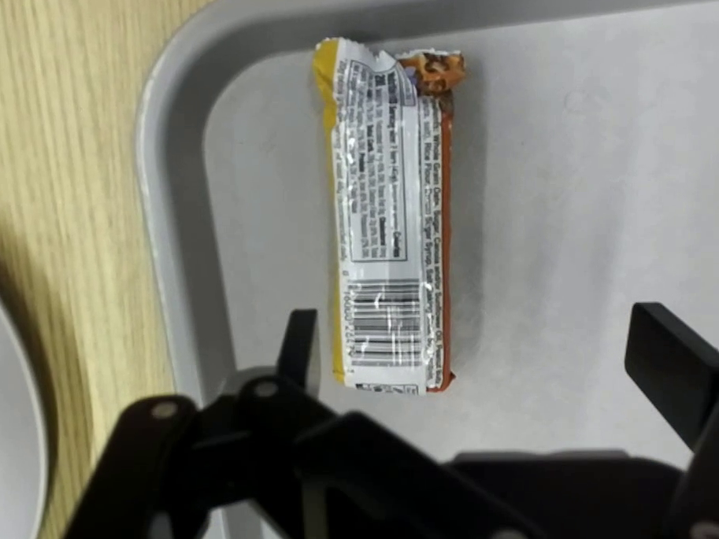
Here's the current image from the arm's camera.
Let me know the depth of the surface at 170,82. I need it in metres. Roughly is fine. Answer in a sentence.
Seen from the camera, the surface at 170,82 lies at a depth of 0.20 m.
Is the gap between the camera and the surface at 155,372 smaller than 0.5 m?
yes
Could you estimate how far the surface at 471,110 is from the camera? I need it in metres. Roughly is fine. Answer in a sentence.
Measured from the camera, the surface at 471,110 is 0.21 m away.
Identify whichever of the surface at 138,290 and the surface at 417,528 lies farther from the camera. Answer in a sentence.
In this photo, of the surface at 138,290 and the surface at 417,528, the more distant one is the surface at 138,290.
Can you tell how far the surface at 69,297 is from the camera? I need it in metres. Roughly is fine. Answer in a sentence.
In this image, the depth of the surface at 69,297 is roughly 0.24 m.
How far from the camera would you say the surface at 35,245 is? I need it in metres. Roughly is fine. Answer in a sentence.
Along the camera's viewing axis, the surface at 35,245 is 0.23 m out.
